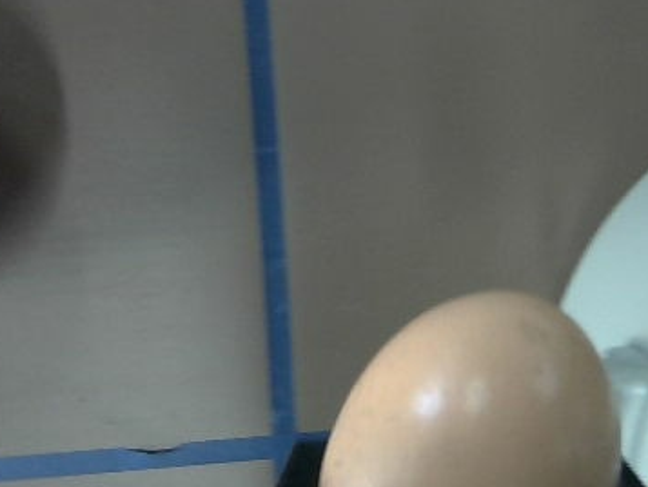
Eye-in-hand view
**Quick one: depth of pixel (472, 89)? In cm, please. Number only.**
32.3

**Quick one: depth of pixel (643, 351)? In cm, please. Number only.**
26.8

**Quick one: depth of pixel (362, 395)? In cm, please. Number only.**
14.1

**Quick one: depth of pixel (200, 224)? In cm, please. Number only.**
33.6

